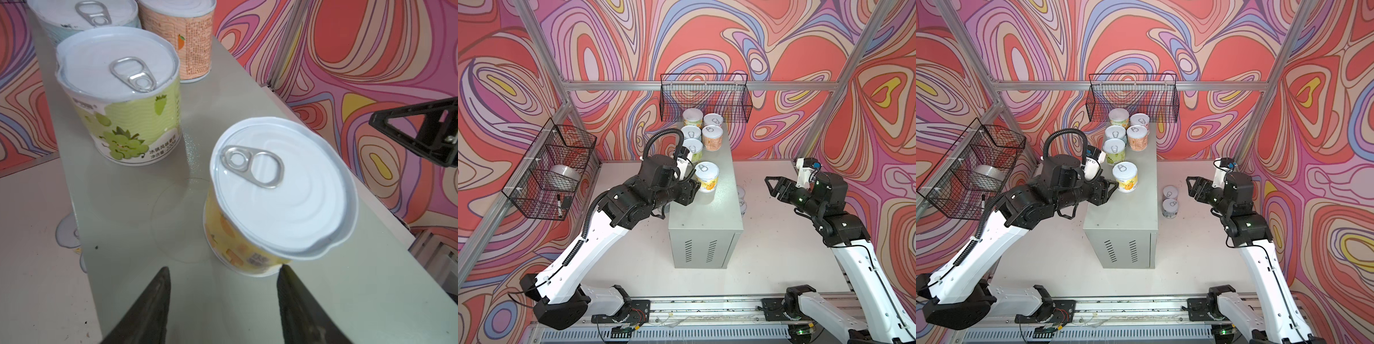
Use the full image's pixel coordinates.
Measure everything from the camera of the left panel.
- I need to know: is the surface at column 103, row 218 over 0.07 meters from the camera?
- yes
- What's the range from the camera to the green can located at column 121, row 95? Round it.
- approx. 0.11 meters
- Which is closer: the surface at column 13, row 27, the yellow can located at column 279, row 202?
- the yellow can located at column 279, row 202
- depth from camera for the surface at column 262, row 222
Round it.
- approx. 0.09 meters
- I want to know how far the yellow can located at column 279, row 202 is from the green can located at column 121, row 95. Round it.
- approx. 0.10 meters
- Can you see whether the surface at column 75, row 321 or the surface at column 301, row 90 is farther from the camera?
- the surface at column 301, row 90
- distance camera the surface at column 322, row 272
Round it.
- approx. 0.14 meters
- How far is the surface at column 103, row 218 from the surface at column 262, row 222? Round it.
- approx. 0.11 meters
